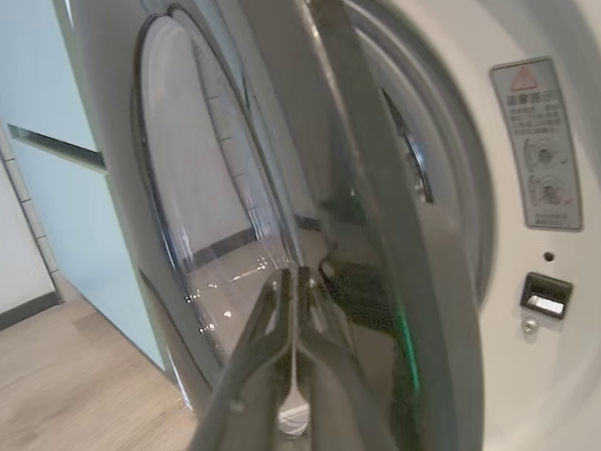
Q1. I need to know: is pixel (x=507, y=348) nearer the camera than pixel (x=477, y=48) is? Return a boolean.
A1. False

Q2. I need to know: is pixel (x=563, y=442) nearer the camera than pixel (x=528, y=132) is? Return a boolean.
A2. False

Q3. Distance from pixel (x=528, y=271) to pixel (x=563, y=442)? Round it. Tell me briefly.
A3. Estimated: 4 in.

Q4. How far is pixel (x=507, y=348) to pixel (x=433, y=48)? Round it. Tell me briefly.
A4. Roughly 6 in.

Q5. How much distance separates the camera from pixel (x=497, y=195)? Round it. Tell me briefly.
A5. Approximately 7 in.

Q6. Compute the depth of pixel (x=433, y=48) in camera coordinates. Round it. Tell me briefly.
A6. About 7 in from the camera.

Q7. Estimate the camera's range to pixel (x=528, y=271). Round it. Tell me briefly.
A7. About 7 in.

